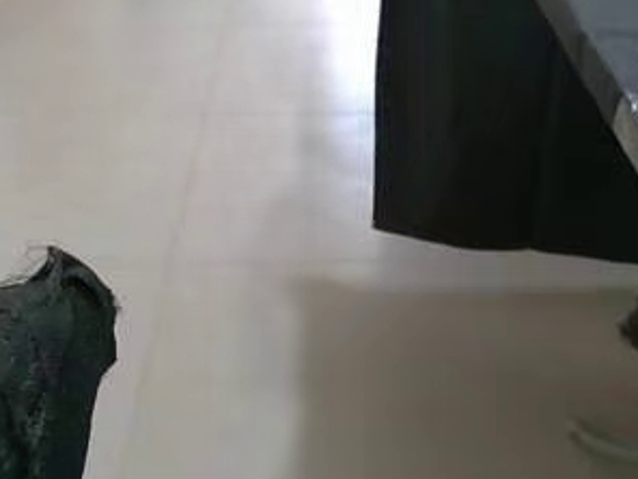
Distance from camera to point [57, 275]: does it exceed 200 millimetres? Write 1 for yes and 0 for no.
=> 0
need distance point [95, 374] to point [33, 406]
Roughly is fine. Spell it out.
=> eighteen millimetres
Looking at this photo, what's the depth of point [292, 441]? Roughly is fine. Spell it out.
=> one thousand eighty-eight millimetres
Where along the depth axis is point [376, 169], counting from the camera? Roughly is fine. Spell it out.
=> one thousand ninety-eight millimetres
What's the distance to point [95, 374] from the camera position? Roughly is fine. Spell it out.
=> ninety-nine millimetres
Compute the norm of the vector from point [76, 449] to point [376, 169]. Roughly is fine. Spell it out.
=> one thousand seventeen millimetres
